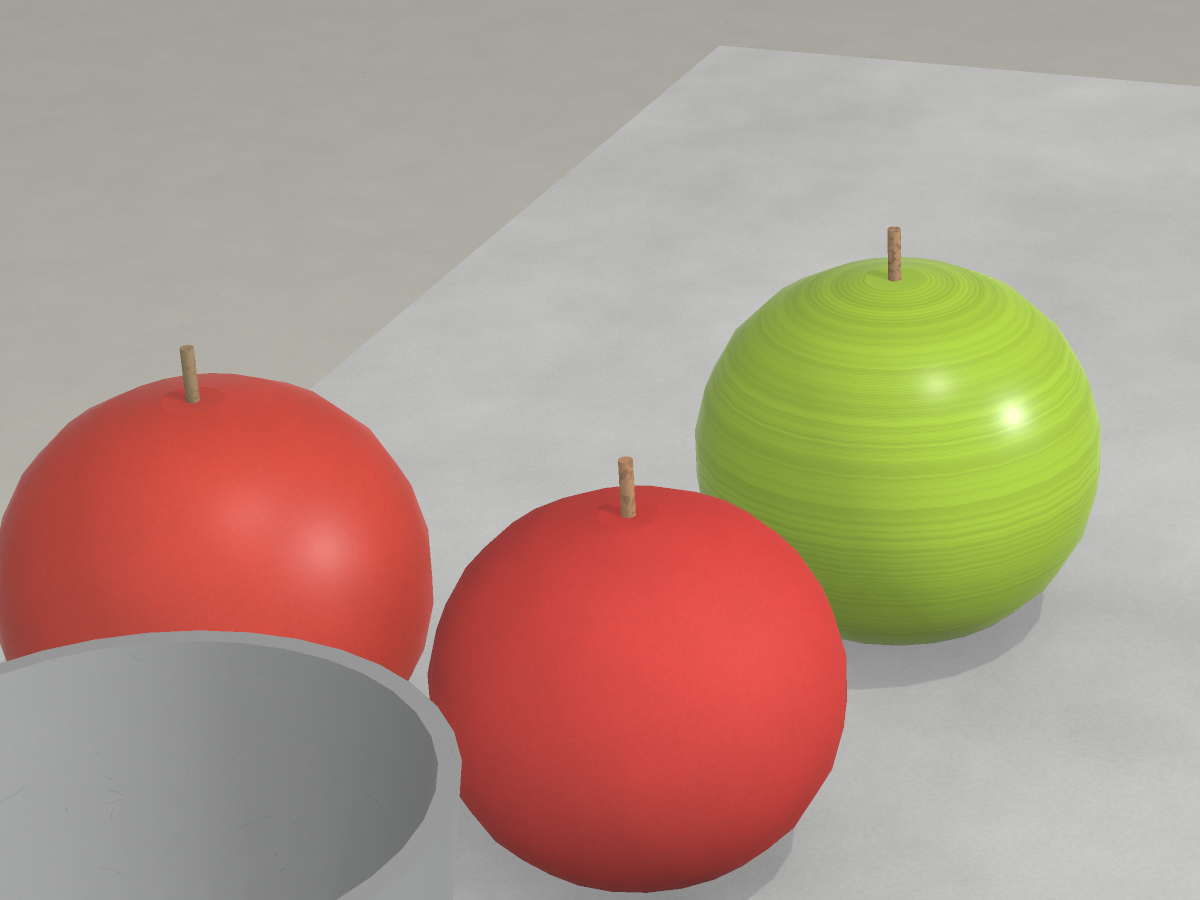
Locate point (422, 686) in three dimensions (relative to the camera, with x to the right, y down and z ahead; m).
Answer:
(-0.034, 0.046, 0.605)

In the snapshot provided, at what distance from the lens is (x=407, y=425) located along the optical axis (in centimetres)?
71.4

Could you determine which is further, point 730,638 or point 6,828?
point 730,638

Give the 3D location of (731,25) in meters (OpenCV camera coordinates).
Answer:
(0.160, -0.518, 3.800)

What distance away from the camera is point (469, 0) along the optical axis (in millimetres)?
3948

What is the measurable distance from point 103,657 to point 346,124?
3157mm

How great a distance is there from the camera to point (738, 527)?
1.714ft

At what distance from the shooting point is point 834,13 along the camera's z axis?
382.2cm

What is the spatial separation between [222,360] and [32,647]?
243.2 centimetres

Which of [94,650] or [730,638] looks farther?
[730,638]

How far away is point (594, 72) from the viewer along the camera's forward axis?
12.031 feet

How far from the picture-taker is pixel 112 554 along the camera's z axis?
532mm

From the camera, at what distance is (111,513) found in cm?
53.5

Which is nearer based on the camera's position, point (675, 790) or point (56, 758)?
point (56, 758)

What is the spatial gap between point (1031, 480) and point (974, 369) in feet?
0.076

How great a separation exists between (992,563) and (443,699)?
0.115 metres

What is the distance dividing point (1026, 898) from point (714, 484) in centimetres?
10.7

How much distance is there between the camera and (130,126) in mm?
3580

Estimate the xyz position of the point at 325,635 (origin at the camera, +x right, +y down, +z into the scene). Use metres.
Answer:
(-0.047, 0.032, 0.538)

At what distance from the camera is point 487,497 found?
0.679 meters

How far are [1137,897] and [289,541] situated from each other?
156 mm
